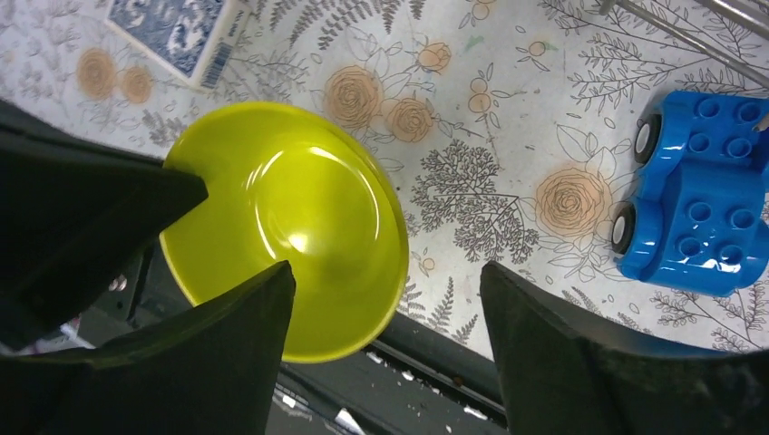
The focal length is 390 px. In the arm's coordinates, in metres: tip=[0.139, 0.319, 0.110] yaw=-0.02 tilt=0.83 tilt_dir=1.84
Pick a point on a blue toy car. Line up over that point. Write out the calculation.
Blue toy car: at (690, 233)
Spot straight below the gripper: (396, 263)
Offset right in the image ≈ 0.123 m
Offset up in the image ≈ 0.010 m
Image right, in the arm's axes = (cos(yaw), sin(yaw)) = (cos(-0.02), sin(-0.02)) = (1.000, -0.020)
Image up, in the arm's axes = (-sin(yaw), cos(yaw)) = (0.020, 1.000)
Move = offset right · image right + offset up · image up = 0.123 · (1.000, -0.020) + 0.010 · (0.020, 1.000) = (0.123, 0.008) m
Goal = tip + move = (0.139, 0.319) + (0.123, 0.008) = (0.262, 0.327) m
Length of the move = √(0.123² + 0.008²) = 0.123 m
Lined up already (within 0.02 m)? 0.123 ≥ 0.02, so no
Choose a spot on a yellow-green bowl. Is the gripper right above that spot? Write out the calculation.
Yellow-green bowl: at (300, 207)
Spot straight below the gripper: (396, 263)
Offset right in the image ≈ -0.056 m
Offset up in the image ≈ 0.022 m
Image right, in the arm's axes = (cos(yaw), sin(yaw)) = (cos(-0.02), sin(-0.02)) = (1.000, -0.020)
Image up, in the arm's axes = (-sin(yaw), cos(yaw)) = (0.020, 1.000)
Move = offset right · image right + offset up · image up = -0.056 · (1.000, -0.020) + 0.022 · (0.020, 1.000) = (-0.056, 0.023) m
Goal = tip + move = (0.139, 0.319) + (-0.056, 0.023) = (0.083, 0.342) m
Length of the move = √((-0.056)² + 0.023²) = 0.061 m
Lined up (within 0.02 m)? 0.061 ≥ 0.02, so no
